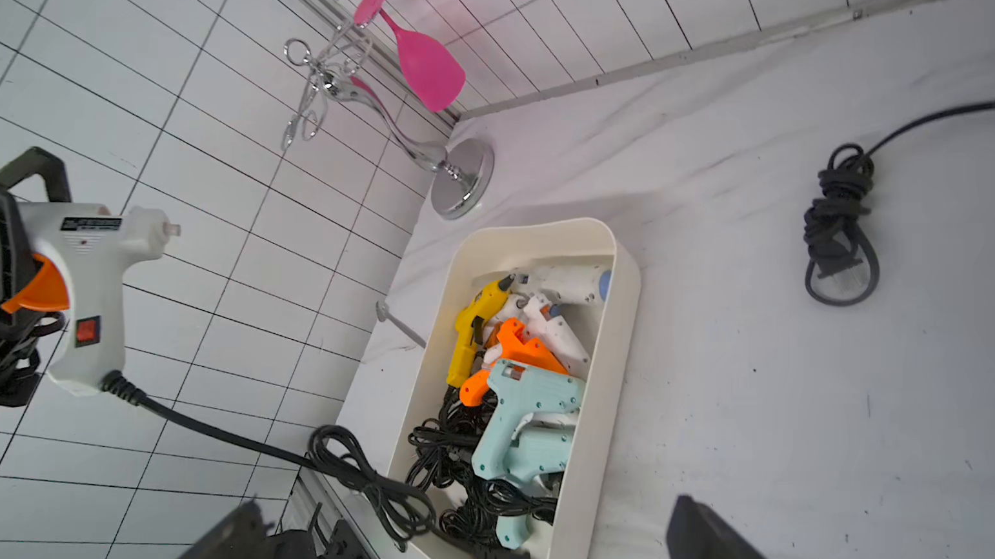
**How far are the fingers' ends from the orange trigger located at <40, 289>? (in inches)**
12 in.

